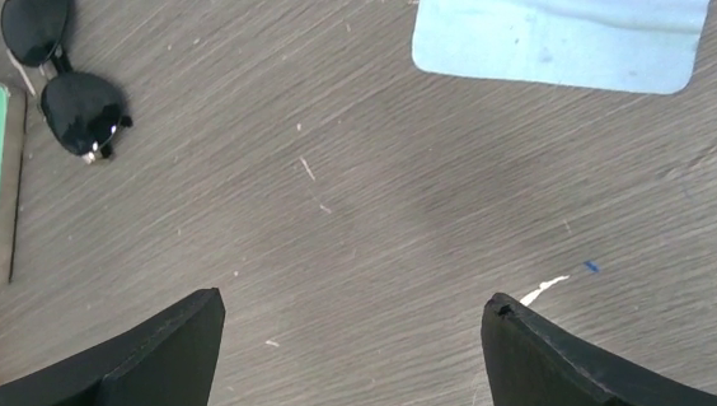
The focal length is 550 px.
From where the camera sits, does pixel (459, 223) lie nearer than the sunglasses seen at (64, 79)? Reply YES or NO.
YES
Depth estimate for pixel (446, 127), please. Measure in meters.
0.296 m.
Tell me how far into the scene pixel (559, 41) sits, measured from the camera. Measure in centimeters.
I'd say 27.2 cm.
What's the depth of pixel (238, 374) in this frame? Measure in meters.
Pixel (238, 374) sits about 0.359 m away.
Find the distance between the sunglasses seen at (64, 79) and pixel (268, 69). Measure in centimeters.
The distance is about 15.1 cm.
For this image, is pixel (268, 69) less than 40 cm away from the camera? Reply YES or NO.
YES
